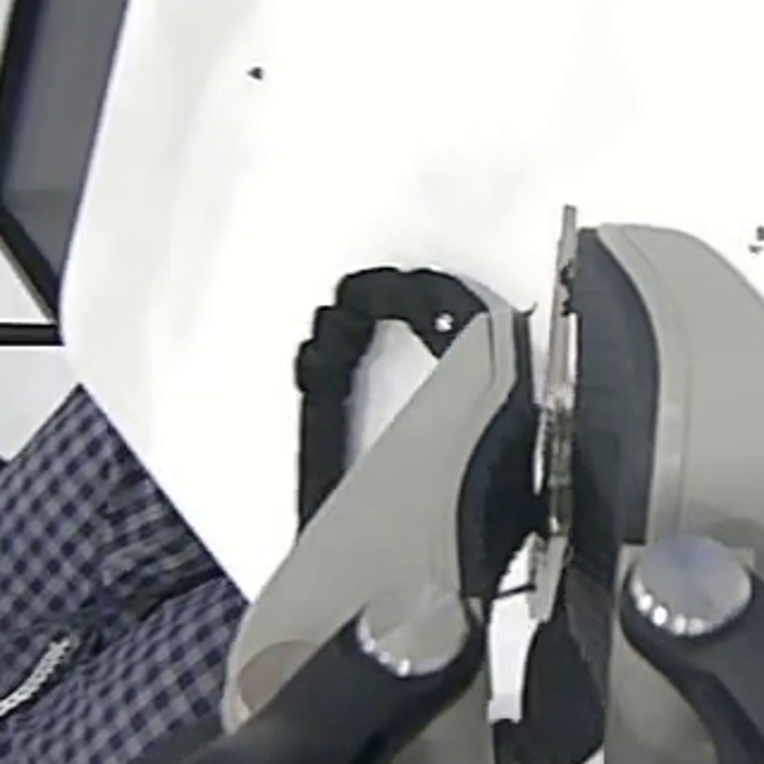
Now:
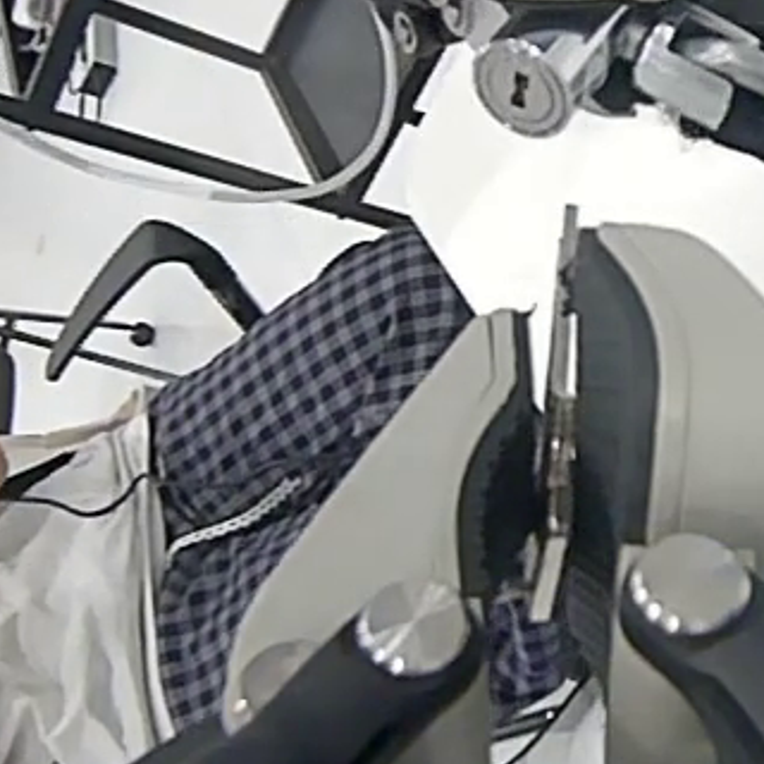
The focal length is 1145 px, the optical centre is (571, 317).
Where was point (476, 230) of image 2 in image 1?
[130, 379]
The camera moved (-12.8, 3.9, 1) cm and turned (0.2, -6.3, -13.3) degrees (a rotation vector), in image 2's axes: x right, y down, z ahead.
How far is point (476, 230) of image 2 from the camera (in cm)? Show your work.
In image 1: (130, 379)
Lens distortion: small
With the camera's turn undone = (130, 379) rotated by (-0.2, 6.3, 13.3) degrees = (265, 295)
Parallax in x = 265 - 476 = -211 px
Pixels from centre = 265 - 571 = -306 px
Depth = (focal length * move right - pixels from centre * move ahead) / parallax = (1145 * (-12.8) - (-306) * 1) / (-211) = (-14656 - (-306)) / (-211) = -14350 / (-211) = 68.0 cm
